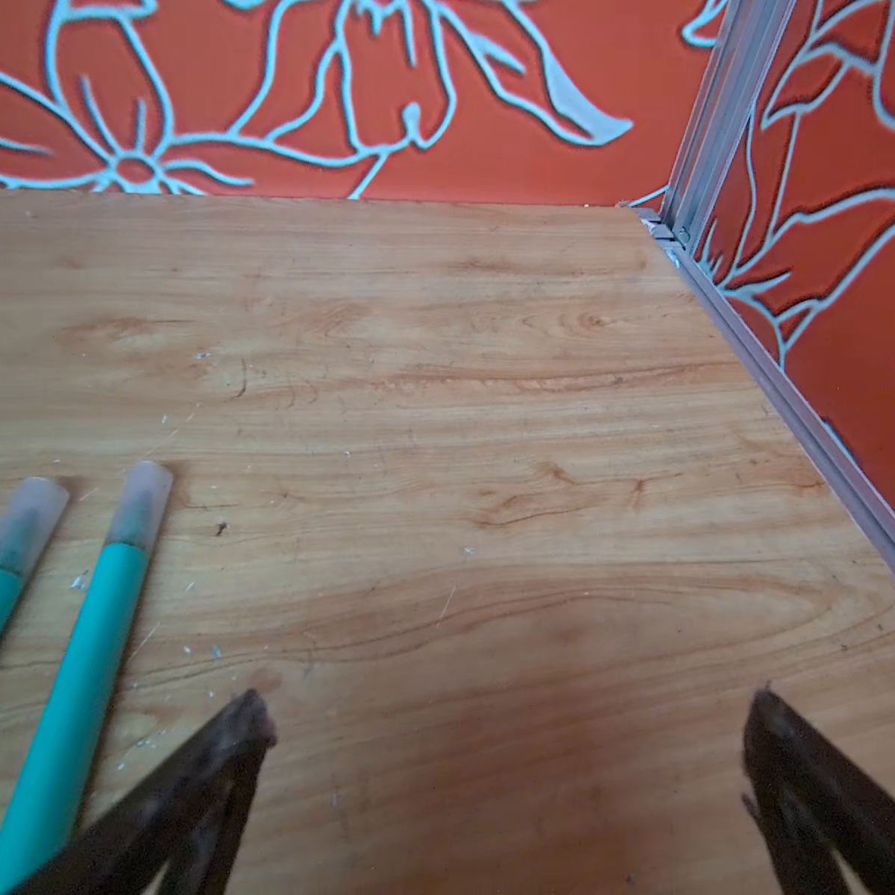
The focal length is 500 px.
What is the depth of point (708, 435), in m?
0.27
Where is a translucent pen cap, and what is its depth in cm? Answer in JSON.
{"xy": [134, 529], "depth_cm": 18.4}
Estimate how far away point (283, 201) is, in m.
0.38
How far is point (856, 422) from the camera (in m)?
0.33
